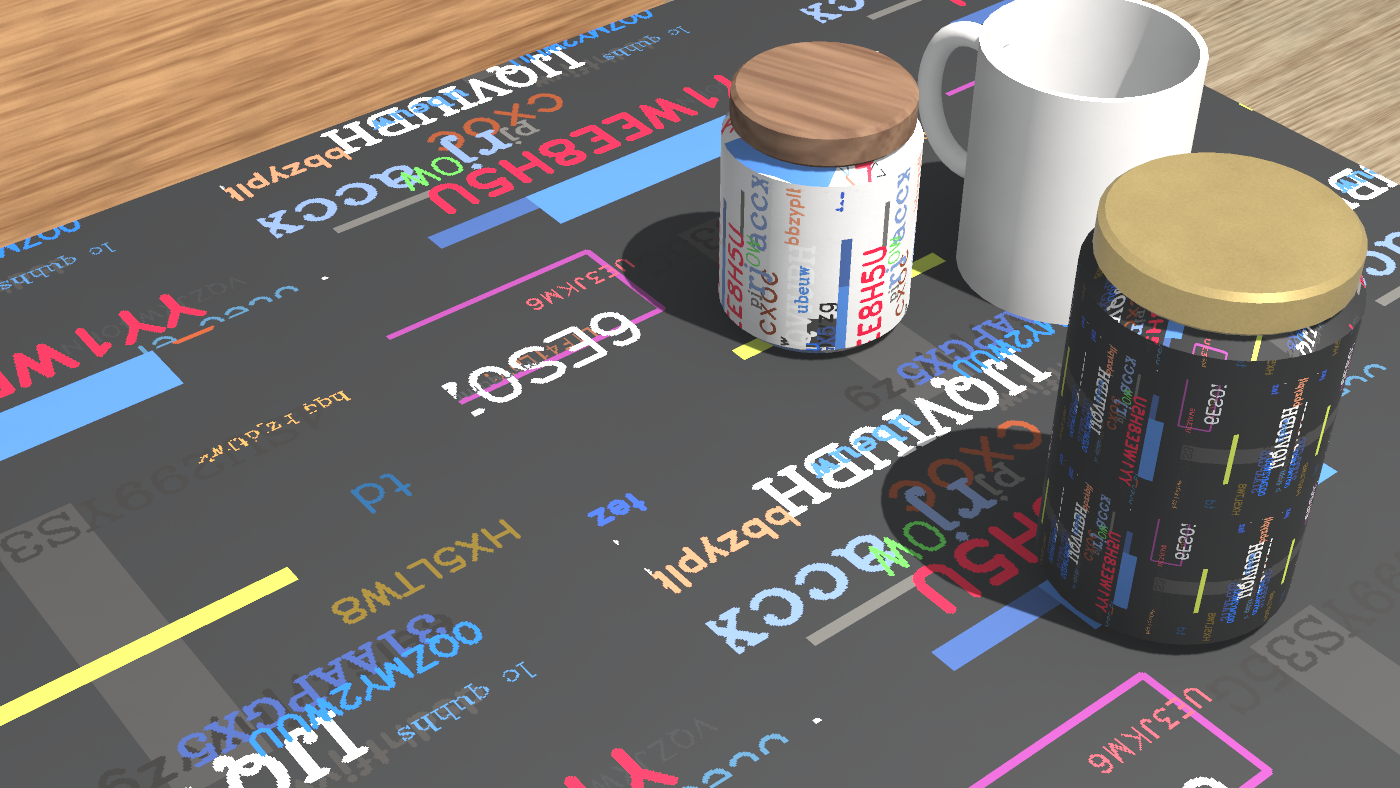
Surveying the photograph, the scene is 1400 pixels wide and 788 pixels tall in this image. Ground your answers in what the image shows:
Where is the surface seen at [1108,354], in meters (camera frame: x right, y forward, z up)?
(0.121, 0.590, 0.012)

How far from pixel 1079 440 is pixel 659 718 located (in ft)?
0.516

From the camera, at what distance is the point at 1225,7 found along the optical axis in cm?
296.1

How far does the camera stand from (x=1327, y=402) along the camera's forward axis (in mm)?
592

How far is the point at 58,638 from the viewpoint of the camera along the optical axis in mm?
647

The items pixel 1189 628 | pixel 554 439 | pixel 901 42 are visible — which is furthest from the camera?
pixel 901 42

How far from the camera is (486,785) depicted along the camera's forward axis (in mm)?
600

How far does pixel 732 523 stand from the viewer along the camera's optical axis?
2.270 ft

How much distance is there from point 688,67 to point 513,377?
0.807 ft

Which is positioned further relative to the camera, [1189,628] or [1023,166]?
[1023,166]

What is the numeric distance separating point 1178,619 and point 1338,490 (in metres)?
0.112

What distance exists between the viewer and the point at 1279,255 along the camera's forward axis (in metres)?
0.573

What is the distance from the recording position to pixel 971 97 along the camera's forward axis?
0.920 m

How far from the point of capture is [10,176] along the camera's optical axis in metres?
1.046

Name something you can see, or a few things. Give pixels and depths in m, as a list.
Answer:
- jar [819,196]: 0.716 m

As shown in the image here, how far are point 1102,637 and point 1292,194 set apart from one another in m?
0.156

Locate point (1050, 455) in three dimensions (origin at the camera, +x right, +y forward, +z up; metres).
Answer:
(0.114, 0.648, -0.020)

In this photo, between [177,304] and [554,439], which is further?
[177,304]
